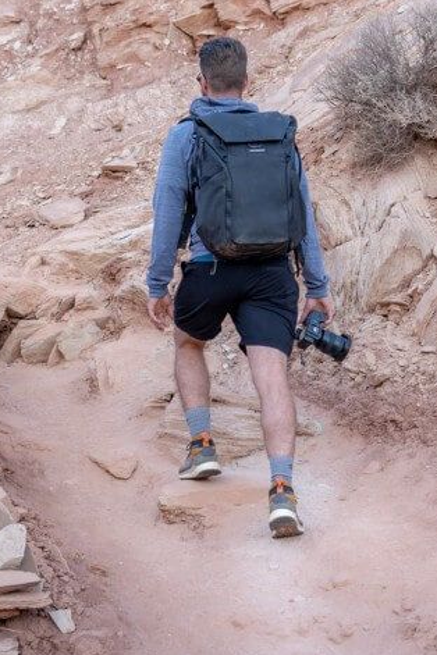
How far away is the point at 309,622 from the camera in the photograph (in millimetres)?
3664

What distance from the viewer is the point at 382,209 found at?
19.9 feet

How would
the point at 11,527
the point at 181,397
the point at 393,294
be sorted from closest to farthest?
1. the point at 11,527
2. the point at 181,397
3. the point at 393,294

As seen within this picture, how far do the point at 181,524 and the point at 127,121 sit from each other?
7.33 m

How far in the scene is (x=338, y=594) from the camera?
3805 mm

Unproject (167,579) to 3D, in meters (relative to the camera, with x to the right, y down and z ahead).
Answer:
(-0.19, 0.94, 4.07)

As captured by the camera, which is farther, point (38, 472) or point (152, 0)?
point (152, 0)

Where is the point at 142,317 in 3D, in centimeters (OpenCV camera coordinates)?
(-48, -6, 679)

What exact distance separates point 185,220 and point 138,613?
162 centimetres

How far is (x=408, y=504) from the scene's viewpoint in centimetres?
446

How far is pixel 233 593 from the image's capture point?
3.91 m

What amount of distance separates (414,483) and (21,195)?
262 inches

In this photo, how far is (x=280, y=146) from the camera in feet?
13.8

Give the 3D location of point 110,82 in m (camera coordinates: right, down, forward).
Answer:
(-1.21, -2.74, 11.94)

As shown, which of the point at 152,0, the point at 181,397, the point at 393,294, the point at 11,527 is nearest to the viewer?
the point at 11,527

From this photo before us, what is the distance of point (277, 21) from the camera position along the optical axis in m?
11.5

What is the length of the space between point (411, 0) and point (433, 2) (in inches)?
26.0

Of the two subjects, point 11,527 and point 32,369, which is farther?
point 32,369

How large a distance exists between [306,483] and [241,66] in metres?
1.83

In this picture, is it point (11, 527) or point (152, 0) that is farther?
point (152, 0)

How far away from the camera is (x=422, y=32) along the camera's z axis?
6.24 m

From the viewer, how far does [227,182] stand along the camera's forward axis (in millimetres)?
4125

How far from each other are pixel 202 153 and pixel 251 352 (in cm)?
83
